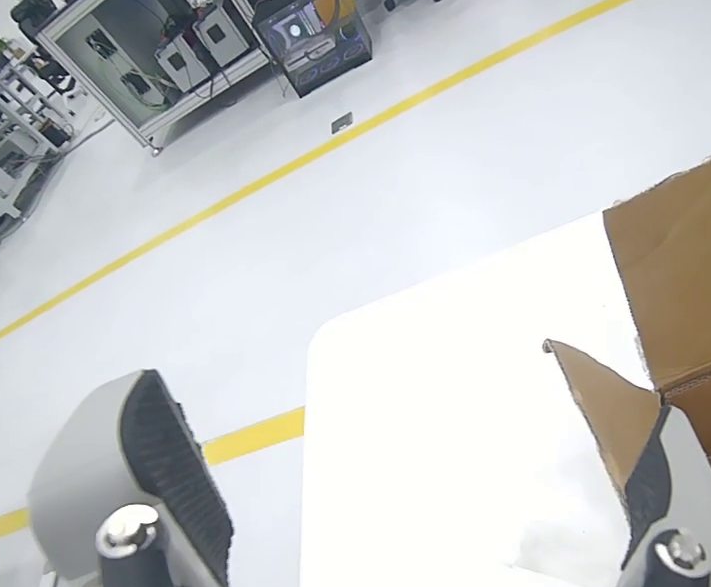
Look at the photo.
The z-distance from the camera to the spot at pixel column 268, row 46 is 2.79 metres.
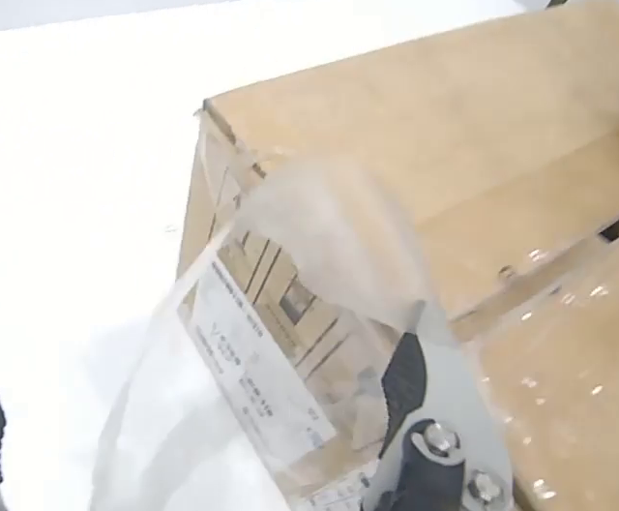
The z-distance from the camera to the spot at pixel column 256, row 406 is 0.24 metres.
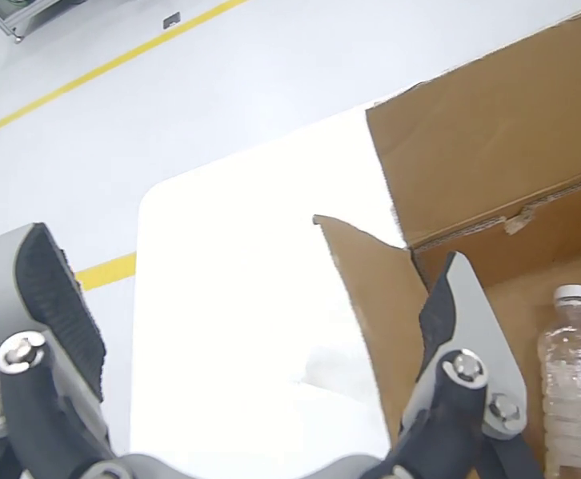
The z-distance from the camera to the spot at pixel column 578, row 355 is 0.35 metres.
